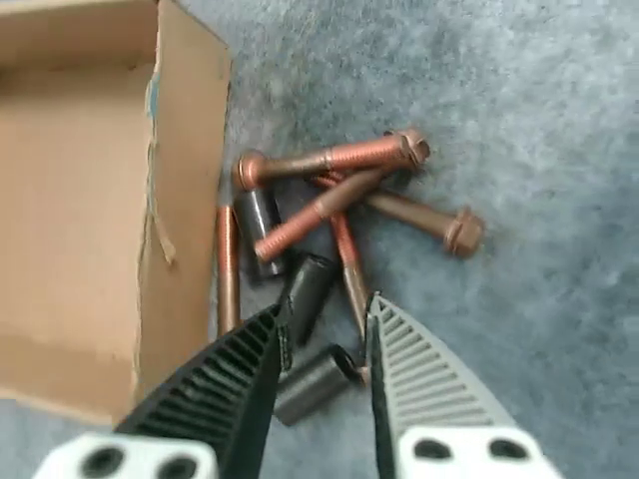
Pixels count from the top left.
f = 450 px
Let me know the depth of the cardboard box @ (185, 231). about 181 mm
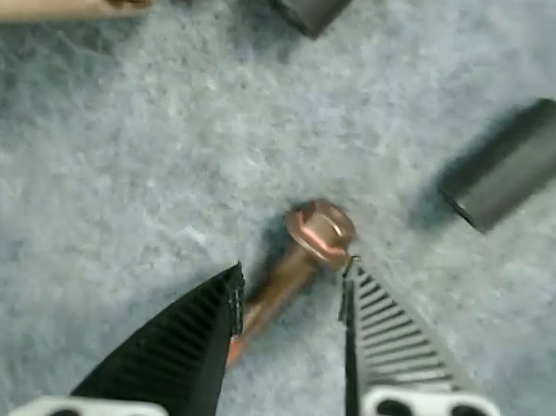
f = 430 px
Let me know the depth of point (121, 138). about 108 mm
